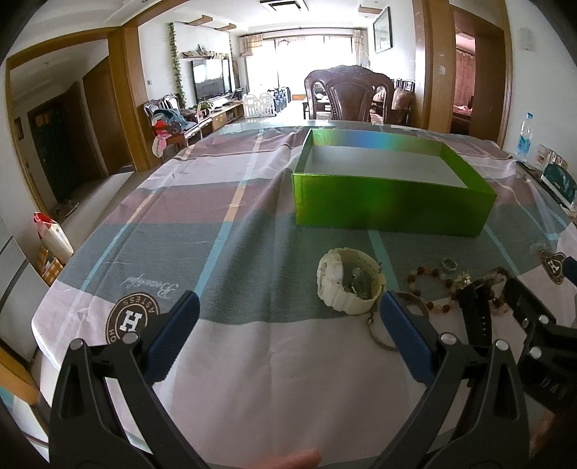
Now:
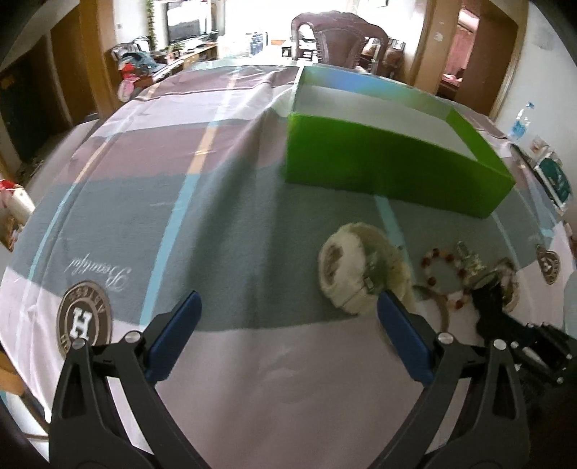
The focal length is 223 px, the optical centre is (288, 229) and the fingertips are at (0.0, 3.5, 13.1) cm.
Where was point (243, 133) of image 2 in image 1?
[265, 190]
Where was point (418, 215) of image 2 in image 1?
[406, 241]
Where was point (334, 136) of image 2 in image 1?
[333, 188]
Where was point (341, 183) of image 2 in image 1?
[340, 223]
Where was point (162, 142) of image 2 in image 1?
[202, 196]
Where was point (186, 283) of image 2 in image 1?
[220, 292]
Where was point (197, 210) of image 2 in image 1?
[230, 246]
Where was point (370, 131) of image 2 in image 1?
[364, 180]
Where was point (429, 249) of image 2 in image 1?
[414, 268]
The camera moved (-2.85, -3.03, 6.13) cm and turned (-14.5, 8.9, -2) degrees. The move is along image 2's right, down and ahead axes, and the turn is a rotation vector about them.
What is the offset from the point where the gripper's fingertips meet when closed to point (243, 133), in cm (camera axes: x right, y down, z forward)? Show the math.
Match in image 1: (265, 190)
Lens distortion: too large to triangulate
Estimated depth: about 23.9 cm
Right of the camera: about -5.3 cm
Down from the camera: about -11.1 cm
From the fingertips = (right, down, depth) - fingertips = (-5.3, -11.1, 23.9) - (0.0, 3.5, 13.1) = (-5.3, -14.6, 10.8) cm
Between the fingers? no
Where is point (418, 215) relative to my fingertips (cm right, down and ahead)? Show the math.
Match in image 1: (406, 241)
Lens distortion: too large to triangulate
Estimated depth: about 20.4 cm
Right of the camera: about 13.6 cm
Down from the camera: about -1.5 cm
From the fingertips = (right, down, depth) - fingertips = (13.6, -1.5, 20.4) - (0.0, 3.5, 13.1) = (13.6, -5.0, 7.3) cm
Between the fingers? no
